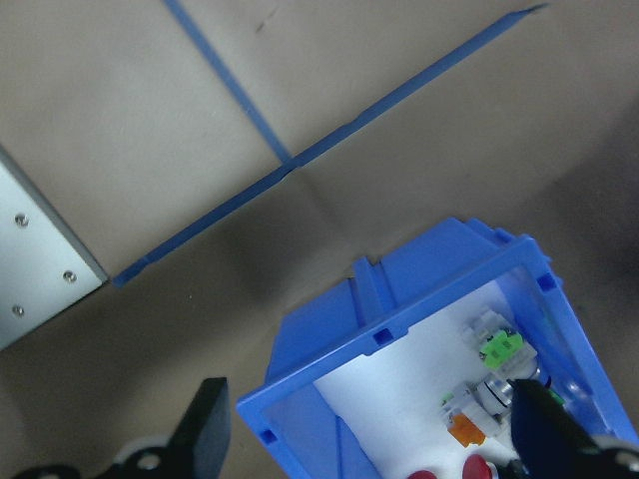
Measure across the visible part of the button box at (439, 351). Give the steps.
Real span ≈ 19.0 cm
Edges: (262, 385), (580, 325)
Span in pixels = sqrt((580 - 262)^2 + (385 - 325)^2) = 324 px
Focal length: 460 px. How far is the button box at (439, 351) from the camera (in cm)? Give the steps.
Depth = focal length * real span / span in pixels = 460 * 19.0 / 324 = 27.0 cm
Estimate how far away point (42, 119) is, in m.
0.371
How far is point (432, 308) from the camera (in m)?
0.268
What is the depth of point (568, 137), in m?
0.374
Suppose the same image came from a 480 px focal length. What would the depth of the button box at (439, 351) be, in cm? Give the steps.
Depth = focal length * real span / span in pixels = 480 * 19.0 / 324 = 28.1 cm
